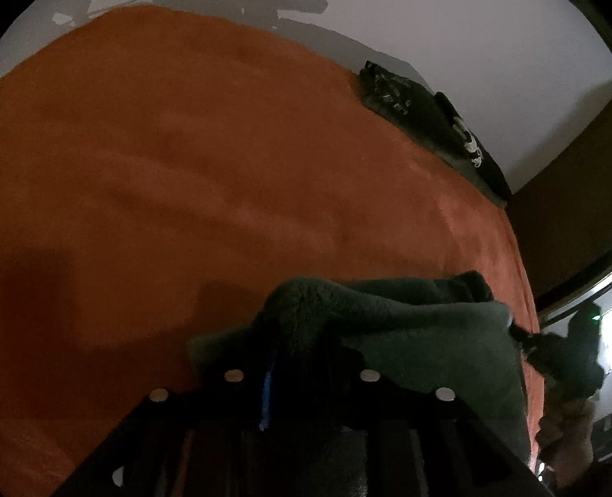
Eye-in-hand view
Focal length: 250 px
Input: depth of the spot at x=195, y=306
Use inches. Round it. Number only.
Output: 6
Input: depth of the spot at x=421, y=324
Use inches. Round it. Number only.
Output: 6
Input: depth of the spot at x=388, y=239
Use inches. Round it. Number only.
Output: 10
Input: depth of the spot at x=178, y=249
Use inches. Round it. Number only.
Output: 6
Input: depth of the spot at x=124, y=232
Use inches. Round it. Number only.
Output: 5
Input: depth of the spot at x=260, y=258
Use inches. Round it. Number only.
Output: 7
